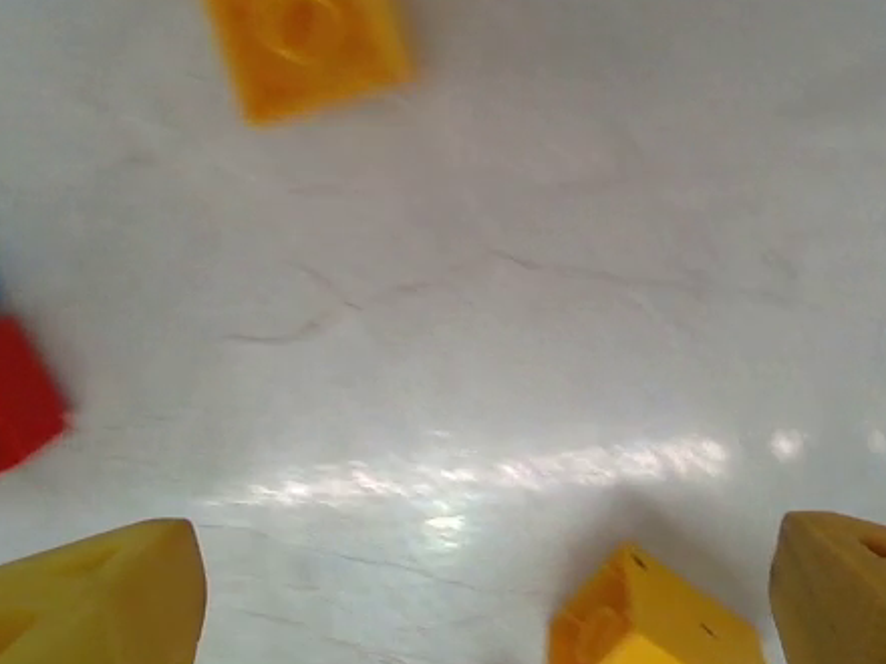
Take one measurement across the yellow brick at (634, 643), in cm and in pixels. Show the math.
Physical size ≈ 4.6 cm
Edges: (550, 643), (758, 643)
Apparent size = 758 - 550 = 208 px
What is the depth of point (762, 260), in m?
0.164
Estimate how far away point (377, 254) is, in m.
0.174
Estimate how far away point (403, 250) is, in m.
0.174
